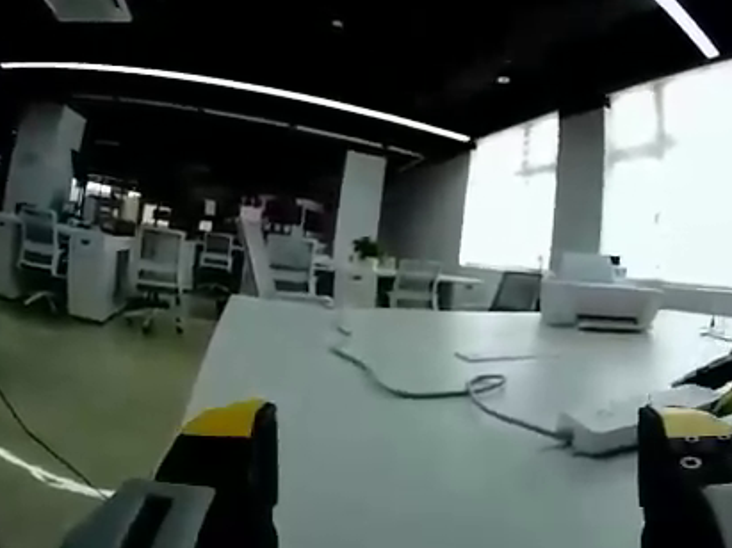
Let me know the depth of pixel <636, 177>.
a) 523 centimetres b) 243 centimetres
b) 243 centimetres
How much more distant from the viewpoint is pixel <483, 257> than pixel <583, 249>?
a) 151 centimetres b) 84 centimetres
a) 151 centimetres
What's the distance from my viewpoint to pixel <526, 415>?
a) 21 centimetres b) 40 centimetres
b) 40 centimetres
